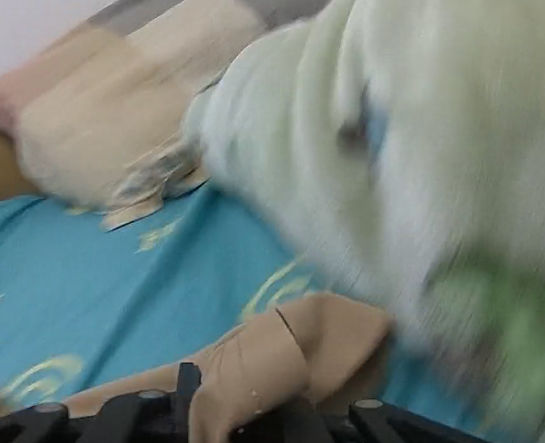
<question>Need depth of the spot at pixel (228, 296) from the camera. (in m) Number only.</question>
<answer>0.357</answer>
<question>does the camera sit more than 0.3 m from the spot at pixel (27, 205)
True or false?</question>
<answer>true</answer>
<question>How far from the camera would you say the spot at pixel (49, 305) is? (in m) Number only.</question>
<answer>0.383</answer>
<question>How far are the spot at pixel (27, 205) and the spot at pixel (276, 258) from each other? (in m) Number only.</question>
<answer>0.496</answer>
